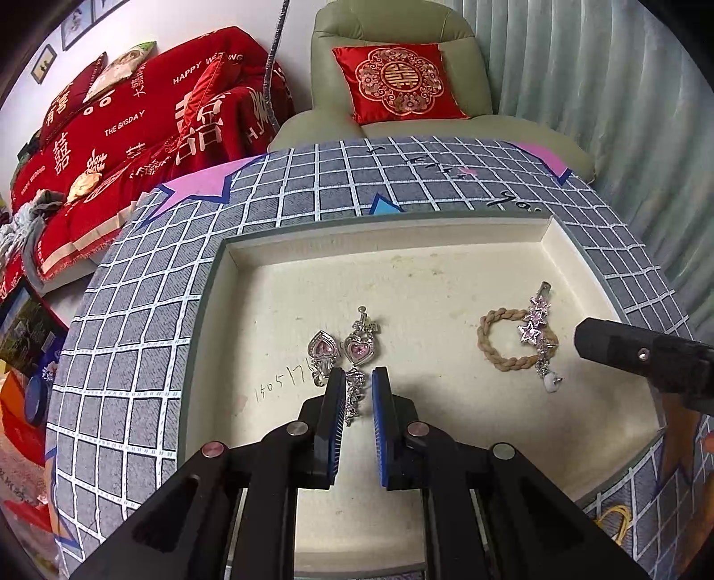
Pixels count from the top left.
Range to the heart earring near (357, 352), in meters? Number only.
0.161
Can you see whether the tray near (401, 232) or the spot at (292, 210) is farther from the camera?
spot at (292, 210)
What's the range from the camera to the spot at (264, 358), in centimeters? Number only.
16.4
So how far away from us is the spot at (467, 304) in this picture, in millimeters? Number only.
183
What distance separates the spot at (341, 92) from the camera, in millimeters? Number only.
785
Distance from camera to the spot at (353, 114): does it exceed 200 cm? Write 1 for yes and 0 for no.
0
